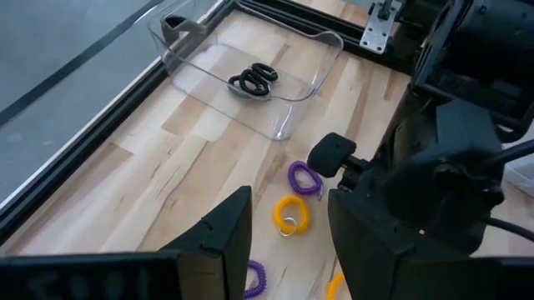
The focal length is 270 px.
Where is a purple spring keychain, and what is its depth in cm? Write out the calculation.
Pixel: (299, 166)
Edges: (288, 175), (321, 182)
Size in the image = √((321 - 288)² + (182 - 175)²) = 34 px
True size ≈ 5.0 cm
Distance = focal length × true size / size in the image = 270 × 5.0 / 34 = 39.7 cm
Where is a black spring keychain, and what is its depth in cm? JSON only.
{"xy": [259, 74], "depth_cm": 47.9}
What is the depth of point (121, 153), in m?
0.383
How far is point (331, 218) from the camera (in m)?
0.099
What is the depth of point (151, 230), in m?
0.335
